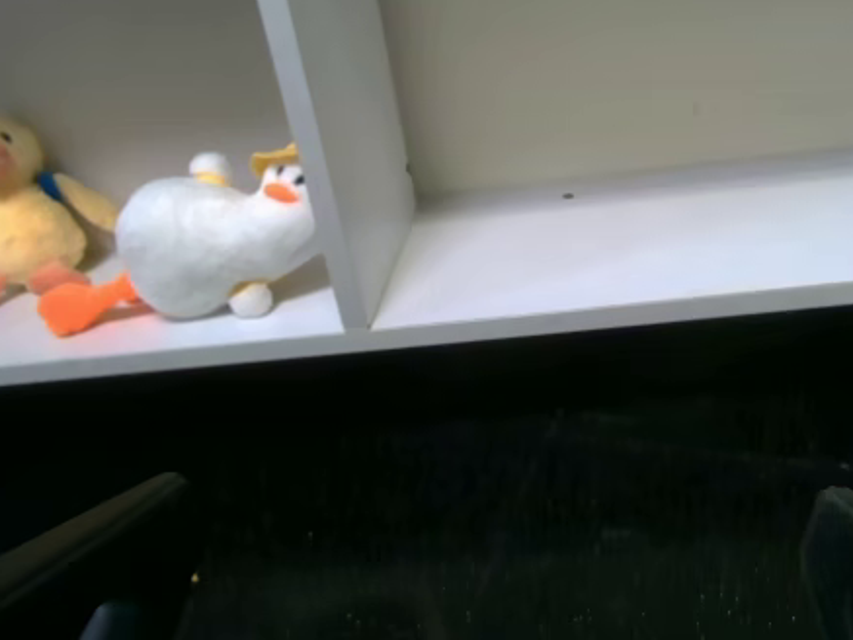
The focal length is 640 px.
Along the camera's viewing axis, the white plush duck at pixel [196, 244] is 328 mm out.
